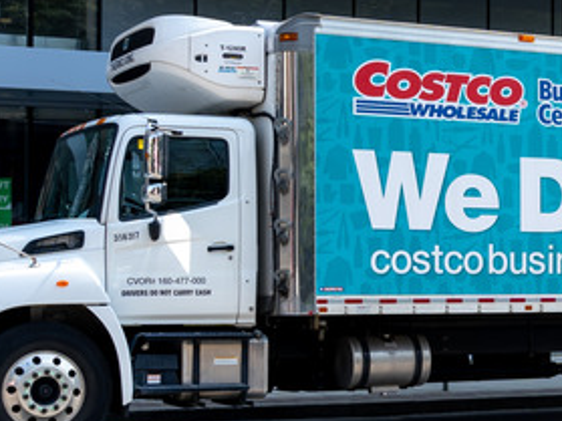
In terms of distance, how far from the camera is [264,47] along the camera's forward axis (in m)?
13.0

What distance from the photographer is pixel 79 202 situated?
505 inches

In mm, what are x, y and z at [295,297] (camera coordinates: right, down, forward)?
(118, 706, 12704)

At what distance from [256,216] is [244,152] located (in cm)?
55

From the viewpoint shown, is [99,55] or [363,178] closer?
[363,178]

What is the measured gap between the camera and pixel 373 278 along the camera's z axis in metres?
12.9

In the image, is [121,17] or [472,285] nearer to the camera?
[472,285]

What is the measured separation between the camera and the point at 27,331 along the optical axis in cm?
1208

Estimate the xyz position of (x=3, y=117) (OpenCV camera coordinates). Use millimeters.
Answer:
(-3784, -1273, 21478)

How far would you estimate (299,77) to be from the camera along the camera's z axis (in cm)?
1268

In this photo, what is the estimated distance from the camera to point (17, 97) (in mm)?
20849

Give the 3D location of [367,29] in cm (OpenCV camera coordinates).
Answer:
(72, -151, 1285)

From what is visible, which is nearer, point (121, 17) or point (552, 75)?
point (552, 75)

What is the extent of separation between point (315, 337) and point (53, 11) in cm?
944

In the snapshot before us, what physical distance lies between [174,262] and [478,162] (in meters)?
2.76

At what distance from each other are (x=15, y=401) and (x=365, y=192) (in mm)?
3240

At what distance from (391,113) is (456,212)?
1.04m

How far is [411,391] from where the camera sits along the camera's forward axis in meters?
18.1

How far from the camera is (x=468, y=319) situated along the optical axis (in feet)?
45.0

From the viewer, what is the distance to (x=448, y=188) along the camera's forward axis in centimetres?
1313

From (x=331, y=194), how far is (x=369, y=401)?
15.6ft
